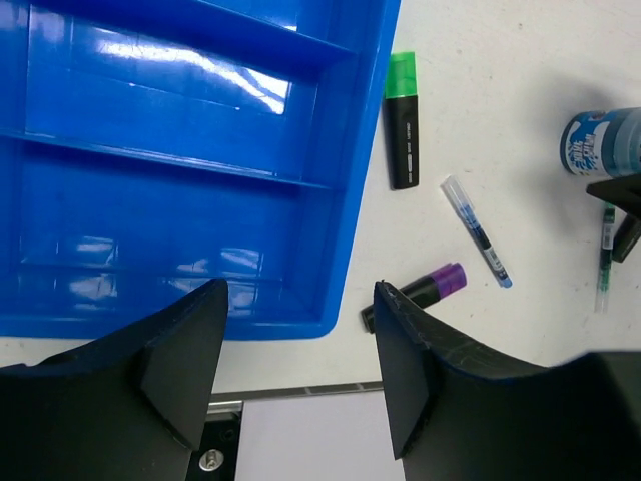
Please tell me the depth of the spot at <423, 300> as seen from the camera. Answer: I'd say 35.5 cm.
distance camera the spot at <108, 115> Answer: Looks like 24.3 cm.
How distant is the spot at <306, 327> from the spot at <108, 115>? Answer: approx 18.0 cm
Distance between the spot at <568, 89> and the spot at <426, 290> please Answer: Approximately 24.3 cm.
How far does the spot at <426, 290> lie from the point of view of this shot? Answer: The spot at <426, 290> sits about 35.5 cm away.
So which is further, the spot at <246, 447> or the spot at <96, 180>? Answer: Farther: the spot at <246, 447>
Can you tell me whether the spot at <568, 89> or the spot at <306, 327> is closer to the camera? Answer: It's the spot at <306, 327>.
